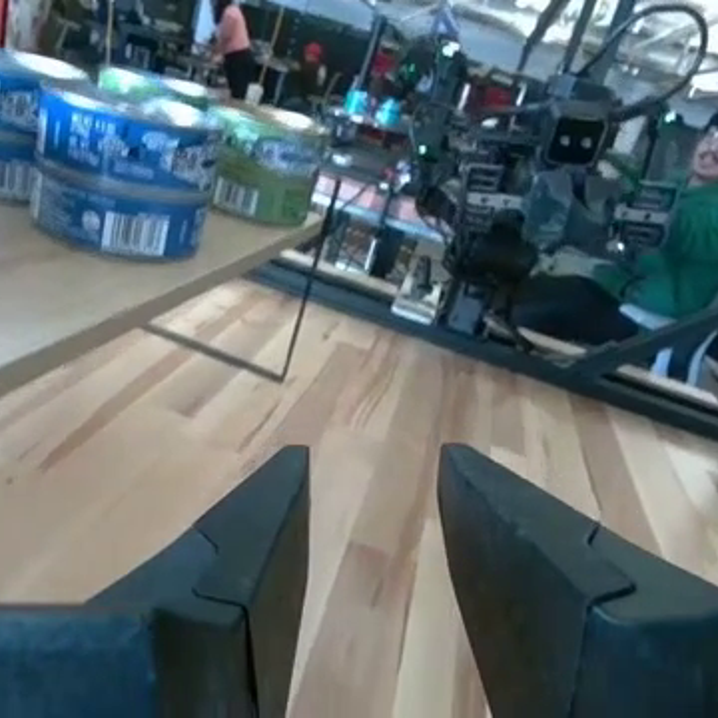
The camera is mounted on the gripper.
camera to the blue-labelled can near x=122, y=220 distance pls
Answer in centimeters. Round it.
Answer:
Approximately 29 centimeters.
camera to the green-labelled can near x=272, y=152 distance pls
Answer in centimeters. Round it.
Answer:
Approximately 42 centimeters.
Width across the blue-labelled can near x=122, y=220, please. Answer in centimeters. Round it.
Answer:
Approximately 3 centimeters.
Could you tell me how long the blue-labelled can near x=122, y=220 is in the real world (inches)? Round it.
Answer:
Approximately 3 inches.
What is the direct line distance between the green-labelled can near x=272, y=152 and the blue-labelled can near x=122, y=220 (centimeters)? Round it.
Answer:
Approximately 15 centimeters.
